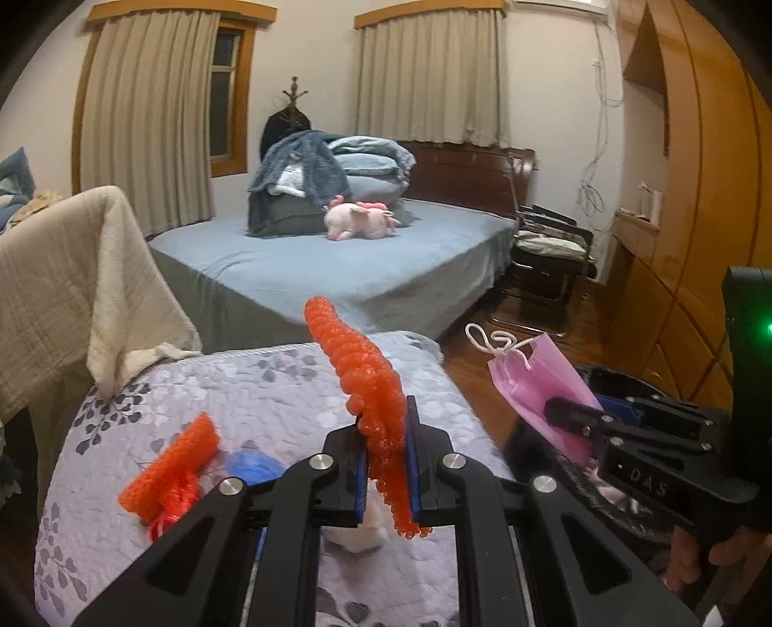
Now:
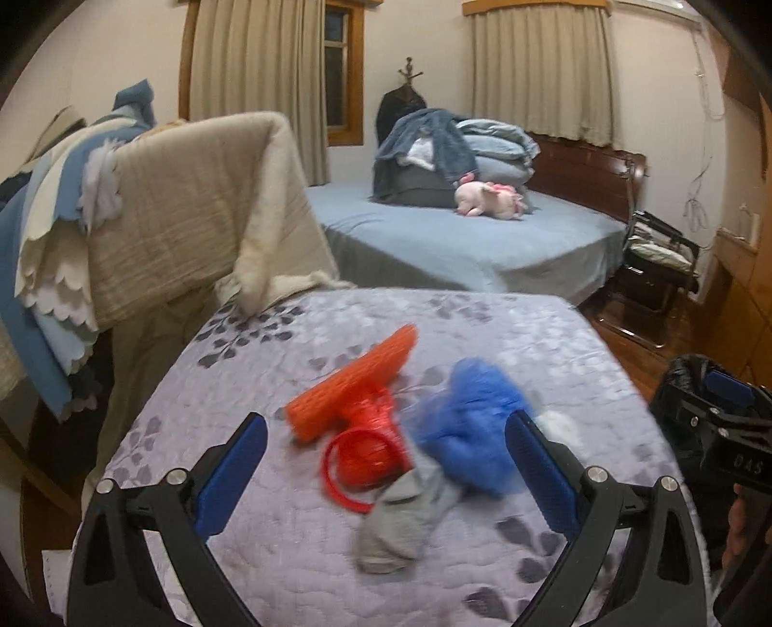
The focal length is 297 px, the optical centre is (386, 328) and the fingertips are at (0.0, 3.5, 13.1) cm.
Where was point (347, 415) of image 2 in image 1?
[161, 502]
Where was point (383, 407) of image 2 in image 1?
[186, 495]
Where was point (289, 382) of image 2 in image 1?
[137, 465]
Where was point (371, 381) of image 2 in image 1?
[178, 470]
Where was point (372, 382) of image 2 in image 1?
[180, 470]
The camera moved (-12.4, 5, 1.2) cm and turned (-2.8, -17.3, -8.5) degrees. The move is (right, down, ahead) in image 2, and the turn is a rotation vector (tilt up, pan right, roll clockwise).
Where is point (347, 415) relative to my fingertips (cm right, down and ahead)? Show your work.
Same point in image 1: (161, 502)
Lens distortion: too large to triangulate
Depth ≈ 21.2 cm
Right of the camera ≈ -2.9 cm
Down from the camera ≈ 6.4 cm
From the fingertips = (right, down, depth) − fingertips = (-2.9, 6.4, 21.2) − (0.0, 3.5, 13.1) = (-2.9, 2.9, 8.1) cm
If I closed now, would that point be between the fingertips? no
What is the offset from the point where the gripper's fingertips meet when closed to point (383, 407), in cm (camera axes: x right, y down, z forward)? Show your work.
Same point in image 1: (186, 495)
Lens distortion: too large to triangulate
Depth ≈ 21.7 cm
Right of the camera = (x − centre x) × depth / focal length = (383 − 386) × 21.7 / 297 = -0.2 cm
Down from the camera = (y − centre y) × depth / focal length = (407 − 328) × 21.7 / 297 = 5.8 cm
From the fingertips = (right, down, depth) − fingertips = (-0.2, 5.8, 21.7) − (0.0, 3.5, 13.1) = (-0.2, 2.3, 8.6) cm
If I closed now, would that point be between the fingertips? no
